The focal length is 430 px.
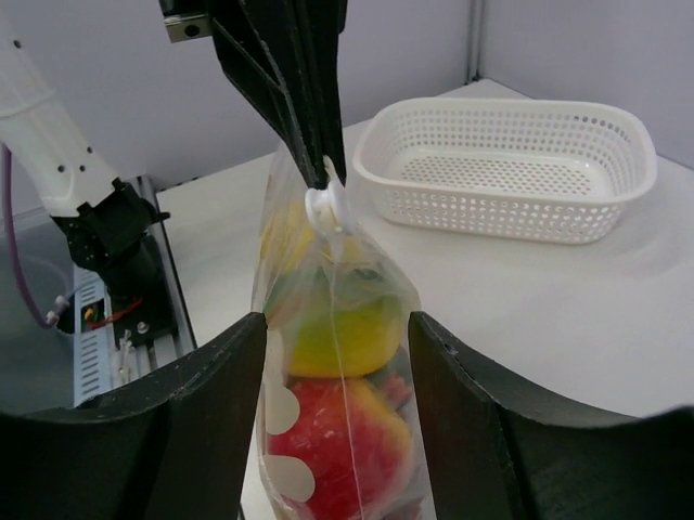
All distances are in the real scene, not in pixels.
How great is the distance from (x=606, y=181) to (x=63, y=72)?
80.2 centimetres

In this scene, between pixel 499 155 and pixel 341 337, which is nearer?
pixel 341 337

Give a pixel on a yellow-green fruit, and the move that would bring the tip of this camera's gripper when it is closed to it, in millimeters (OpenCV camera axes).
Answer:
(331, 330), offset (-2, 6, 19)

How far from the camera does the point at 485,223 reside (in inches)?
20.46

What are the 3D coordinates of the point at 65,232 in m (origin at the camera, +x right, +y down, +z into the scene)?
(-0.300, -0.033, 0.448)

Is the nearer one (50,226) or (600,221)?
(600,221)

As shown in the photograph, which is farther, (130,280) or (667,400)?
(130,280)

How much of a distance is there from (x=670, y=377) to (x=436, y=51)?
0.749 metres

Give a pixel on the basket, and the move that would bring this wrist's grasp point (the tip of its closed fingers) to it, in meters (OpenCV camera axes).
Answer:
(510, 163), offset (0.255, -0.175, 0.502)

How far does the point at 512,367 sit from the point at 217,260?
0.392 metres

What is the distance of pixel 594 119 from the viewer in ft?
1.921

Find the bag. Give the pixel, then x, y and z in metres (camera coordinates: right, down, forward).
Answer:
[337, 379], at (-0.004, 0.047, 0.173)

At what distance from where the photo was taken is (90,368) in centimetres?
47.1

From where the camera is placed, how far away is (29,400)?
455 mm

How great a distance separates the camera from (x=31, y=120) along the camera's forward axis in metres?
0.374

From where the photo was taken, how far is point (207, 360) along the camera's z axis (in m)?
0.098

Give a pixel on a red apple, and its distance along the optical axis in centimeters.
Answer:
(338, 434), 17.3 centimeters

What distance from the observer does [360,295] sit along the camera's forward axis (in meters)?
0.169

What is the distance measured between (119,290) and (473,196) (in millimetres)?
439

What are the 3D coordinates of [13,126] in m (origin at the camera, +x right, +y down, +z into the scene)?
(-0.293, -0.121, 0.369)

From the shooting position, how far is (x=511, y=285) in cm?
48.4
